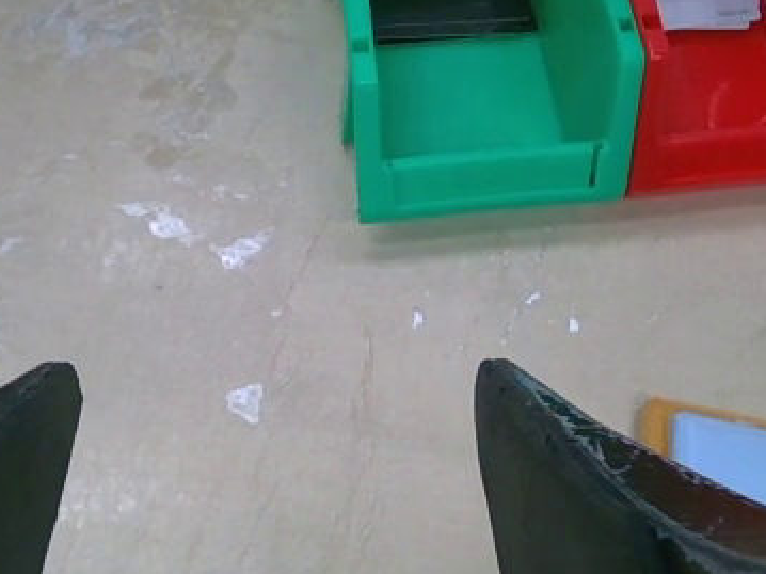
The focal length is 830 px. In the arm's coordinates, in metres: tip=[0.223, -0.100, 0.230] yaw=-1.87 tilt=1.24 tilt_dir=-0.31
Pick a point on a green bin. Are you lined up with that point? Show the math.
Green bin: pixel (483, 176)
Where the gripper would land if lowered vertically: (285, 505)
Gap right in the picture ≈ 0.084 m
Gap up in the picture ≈ 0.132 m
Picture right, in the arm's axes = (cos(yaw), sin(yaw)) = (cos(-1.87), sin(-1.87)) = (-0.295, -0.956)
Picture up, in the arm's axes = (-sin(yaw), cos(yaw)) = (0.956, -0.295)
Move = gap right × picture right + gap up × picture up = 0.084 × (-0.295, -0.956) + 0.132 × (0.956, -0.295) = (0.101, -0.119) m
Goal = tip + move = (0.223, -0.100) + (0.101, -0.119) = (0.324, -0.219) m
Distance to move = √(0.101² + (-0.119)²) = 0.156 m
Lined up (within 0.02 m)? 0.156 ≥ 0.02, so no
